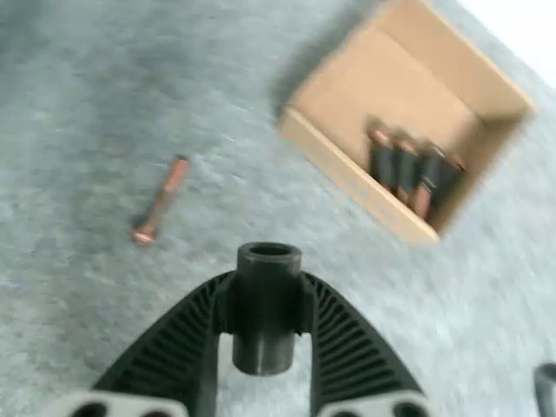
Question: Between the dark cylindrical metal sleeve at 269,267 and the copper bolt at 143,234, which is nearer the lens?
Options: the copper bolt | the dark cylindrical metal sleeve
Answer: the dark cylindrical metal sleeve

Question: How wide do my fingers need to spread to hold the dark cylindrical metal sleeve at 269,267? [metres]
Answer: 0.018 metres

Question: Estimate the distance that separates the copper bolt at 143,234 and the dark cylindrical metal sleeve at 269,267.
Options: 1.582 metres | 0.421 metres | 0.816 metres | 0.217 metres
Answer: 0.217 metres

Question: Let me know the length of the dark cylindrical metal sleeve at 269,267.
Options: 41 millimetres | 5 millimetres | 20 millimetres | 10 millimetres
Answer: 41 millimetres

